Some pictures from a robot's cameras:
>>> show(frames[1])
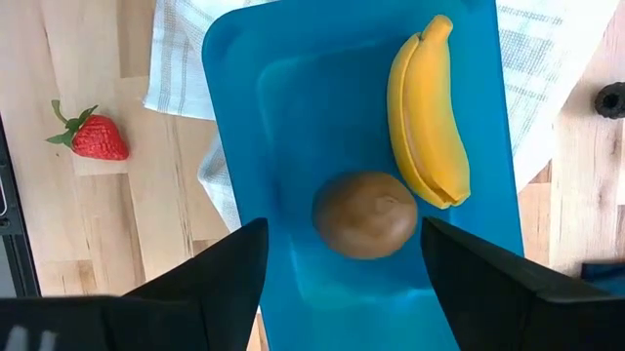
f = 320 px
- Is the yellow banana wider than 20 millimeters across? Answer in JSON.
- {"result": true}
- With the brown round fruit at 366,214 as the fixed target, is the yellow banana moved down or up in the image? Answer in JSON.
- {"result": "down"}
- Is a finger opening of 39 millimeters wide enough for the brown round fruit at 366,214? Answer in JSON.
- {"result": false}
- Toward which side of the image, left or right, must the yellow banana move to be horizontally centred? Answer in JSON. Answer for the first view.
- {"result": "left"}
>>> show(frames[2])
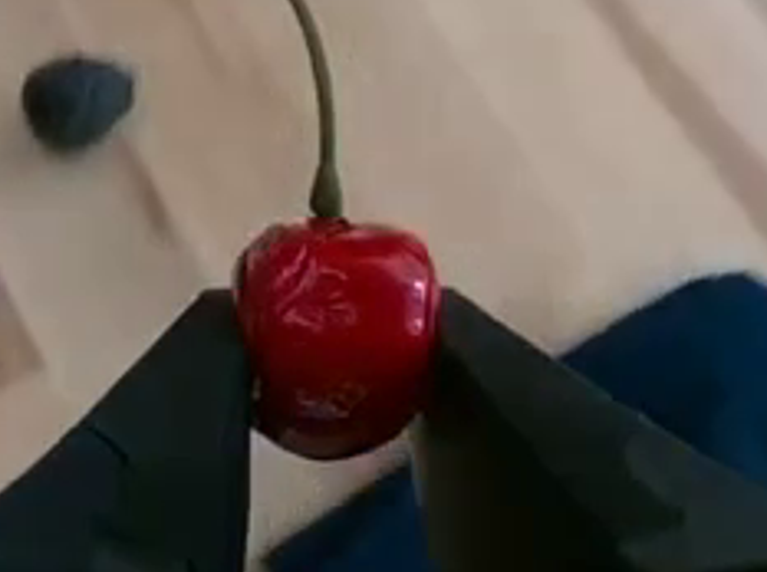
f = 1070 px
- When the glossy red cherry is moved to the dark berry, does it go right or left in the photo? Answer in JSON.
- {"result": "left"}
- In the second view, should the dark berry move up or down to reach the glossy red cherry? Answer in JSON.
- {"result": "down"}
